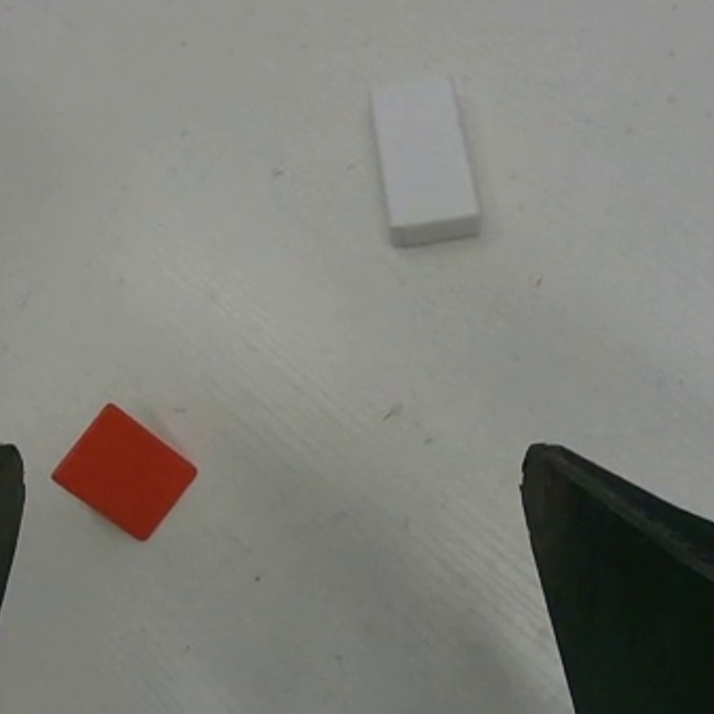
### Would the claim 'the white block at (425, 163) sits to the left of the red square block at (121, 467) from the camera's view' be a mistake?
Yes

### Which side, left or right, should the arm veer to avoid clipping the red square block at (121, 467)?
Right

